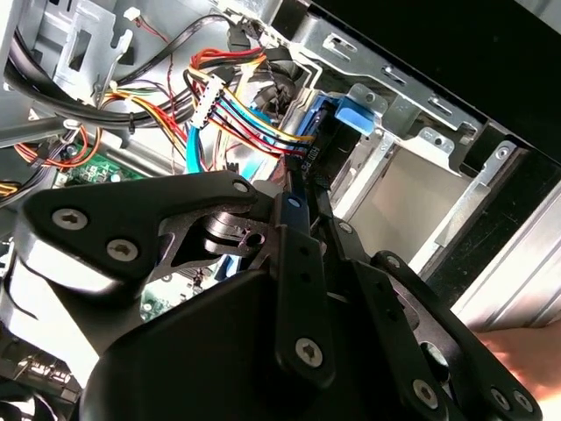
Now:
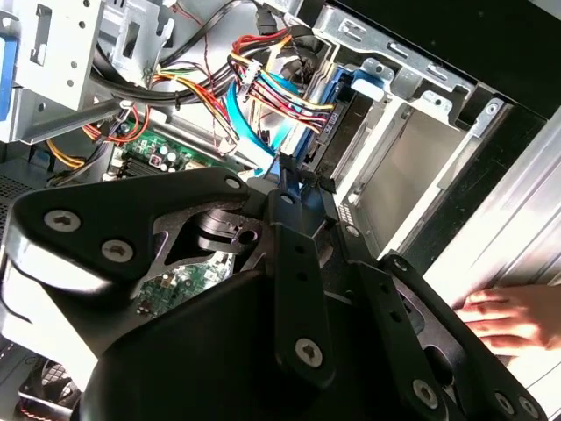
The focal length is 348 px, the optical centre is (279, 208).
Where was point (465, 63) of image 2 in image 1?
[474, 96]
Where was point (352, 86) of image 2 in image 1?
[337, 115]
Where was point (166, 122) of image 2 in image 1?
[122, 147]
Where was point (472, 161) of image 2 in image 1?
[479, 215]
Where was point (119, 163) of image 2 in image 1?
hidden
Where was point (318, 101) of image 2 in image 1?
[294, 132]
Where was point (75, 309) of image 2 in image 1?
on the gripper
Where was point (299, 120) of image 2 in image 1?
[271, 154]
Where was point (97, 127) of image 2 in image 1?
[35, 148]
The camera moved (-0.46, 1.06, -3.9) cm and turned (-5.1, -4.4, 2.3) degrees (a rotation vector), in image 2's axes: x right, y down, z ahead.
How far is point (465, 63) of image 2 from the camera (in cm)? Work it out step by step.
Same point in image 1: (474, 96)
Lens distortion: small
With the camera's turn undone = (474, 96) rotated by (5.1, 4.4, -2.3) degrees = (513, 45)
Parallax in x = 513 − 465 = 48 px
Pixels from centre = 513 − 279 = 234 px
Depth = (focal length × move right − pixels from centre × move ahead) / parallax = (348 × (-0.46) − 234 × (-3.9)) / 48 = (-160.08 − (-912.6)) / 48 = 752.52 / 48 = 15.7 cm
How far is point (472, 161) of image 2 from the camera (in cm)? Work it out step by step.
Same point in image 1: (479, 215)
Lens distortion: small
With the camera's turn undone = (479, 215) rotated by (5.1, 4.4, -2.3) degrees = (517, 175)
Parallax in x = 517 − 472 = 45 px
Pixels from centre = 517 − 279 = 238 px
Depth = (focal length × move right − pixels from centre × move ahead) / parallax = (348 × (-0.46) − 238 × (-3.9)) / 45 = (-160.08 − (-928.2)) / 45 = 768.12 / 45 = 17.1 cm
